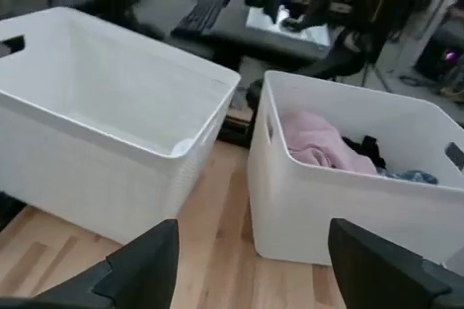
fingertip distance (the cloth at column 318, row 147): 0.42 metres.
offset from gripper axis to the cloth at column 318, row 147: Right 0.14 metres, down 0.08 metres.
